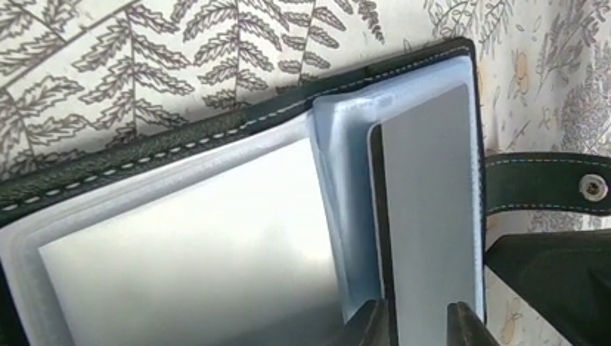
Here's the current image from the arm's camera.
Along the optical axis, what's the offset from the spot at (419, 238) to the spot at (509, 145)? -> 7.2cm
Depth to the spot at (419, 198), please. -> 15.9cm
Distance of the spot at (514, 11) from the lens? -> 22.4cm
Is the spot at (493, 269) nearer than 46cm to the camera or not? -> Yes
Estimate depth: the spot at (95, 101). -> 10.7cm
In three-dimensional space, how far apart are the spot at (95, 101) and the spot at (269, 303)? -> 5.1cm
